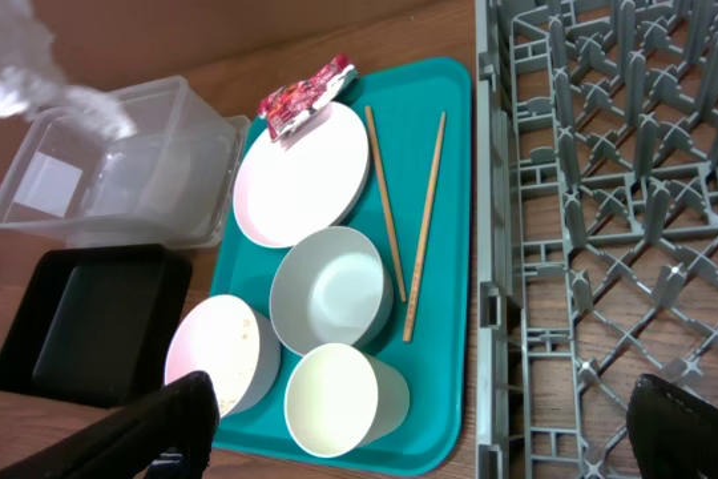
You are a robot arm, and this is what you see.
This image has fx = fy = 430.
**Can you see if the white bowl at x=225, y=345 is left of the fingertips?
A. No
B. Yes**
B. Yes

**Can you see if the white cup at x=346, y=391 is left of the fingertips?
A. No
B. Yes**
B. Yes

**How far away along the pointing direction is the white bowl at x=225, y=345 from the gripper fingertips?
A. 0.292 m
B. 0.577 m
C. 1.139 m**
A. 0.292 m

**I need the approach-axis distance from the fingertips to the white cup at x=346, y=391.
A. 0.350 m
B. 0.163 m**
B. 0.163 m

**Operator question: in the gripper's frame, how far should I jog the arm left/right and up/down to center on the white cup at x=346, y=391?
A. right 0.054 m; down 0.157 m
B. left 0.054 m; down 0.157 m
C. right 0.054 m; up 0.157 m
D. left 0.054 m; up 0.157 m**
B. left 0.054 m; down 0.157 m

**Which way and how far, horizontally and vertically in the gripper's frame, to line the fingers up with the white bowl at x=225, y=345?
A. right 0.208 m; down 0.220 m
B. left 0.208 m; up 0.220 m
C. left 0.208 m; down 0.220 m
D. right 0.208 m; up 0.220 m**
C. left 0.208 m; down 0.220 m

